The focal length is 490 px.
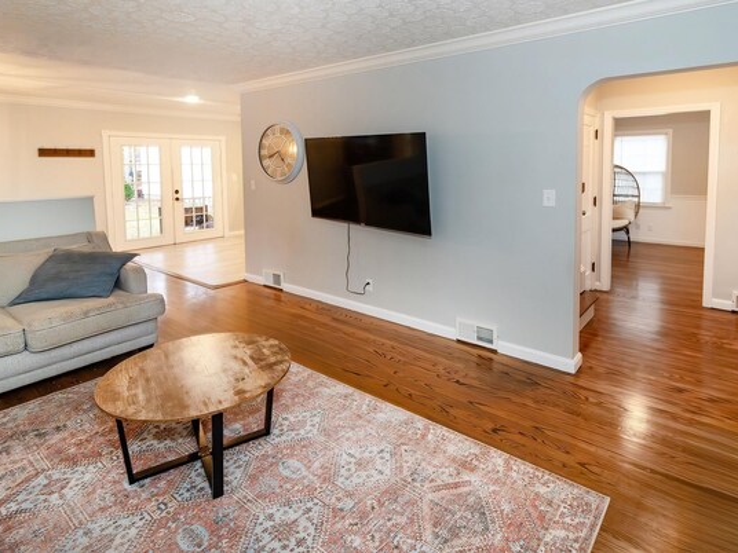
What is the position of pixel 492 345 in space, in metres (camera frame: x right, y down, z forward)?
(0.97, 0.54, 3.81)

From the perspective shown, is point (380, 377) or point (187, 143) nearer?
point (380, 377)

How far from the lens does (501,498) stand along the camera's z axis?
6.95 ft

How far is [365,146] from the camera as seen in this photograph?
415 cm

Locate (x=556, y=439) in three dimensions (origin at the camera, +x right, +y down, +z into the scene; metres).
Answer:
(1.00, 0.87, 2.58)

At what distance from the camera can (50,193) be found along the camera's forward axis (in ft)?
23.6

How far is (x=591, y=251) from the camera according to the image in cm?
534

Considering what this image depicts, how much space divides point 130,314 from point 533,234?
2.97 metres

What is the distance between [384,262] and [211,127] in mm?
6107

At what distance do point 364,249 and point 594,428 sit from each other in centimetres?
265

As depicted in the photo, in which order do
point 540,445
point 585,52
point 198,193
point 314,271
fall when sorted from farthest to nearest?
point 198,193, point 314,271, point 585,52, point 540,445

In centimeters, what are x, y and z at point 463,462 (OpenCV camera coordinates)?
(46, 91, 238)

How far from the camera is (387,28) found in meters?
3.29

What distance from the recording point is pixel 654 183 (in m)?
8.39

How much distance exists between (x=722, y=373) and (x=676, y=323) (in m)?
1.13

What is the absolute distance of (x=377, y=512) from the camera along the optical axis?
207cm

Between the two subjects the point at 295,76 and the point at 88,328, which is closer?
the point at 88,328

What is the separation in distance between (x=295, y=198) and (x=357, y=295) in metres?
1.31

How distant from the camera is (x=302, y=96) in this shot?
4991 mm

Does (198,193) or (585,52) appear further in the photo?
(198,193)

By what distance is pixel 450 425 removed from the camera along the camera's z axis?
274 centimetres

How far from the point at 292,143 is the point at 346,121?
813 millimetres

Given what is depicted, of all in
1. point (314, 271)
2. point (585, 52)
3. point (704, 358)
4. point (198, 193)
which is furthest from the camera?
point (198, 193)
